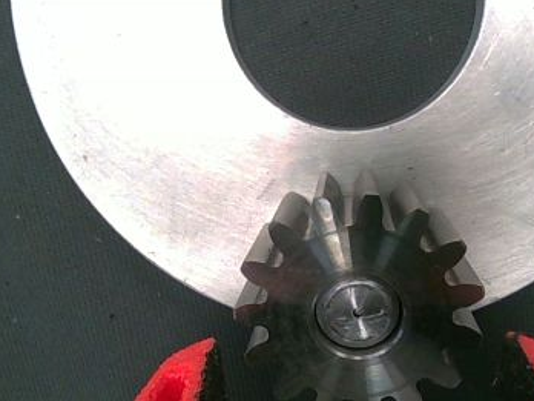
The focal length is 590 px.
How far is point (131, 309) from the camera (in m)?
0.136
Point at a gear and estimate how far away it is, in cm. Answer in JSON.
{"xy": [361, 291], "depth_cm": 9.5}
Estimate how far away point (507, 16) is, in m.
0.114
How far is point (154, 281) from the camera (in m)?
0.135
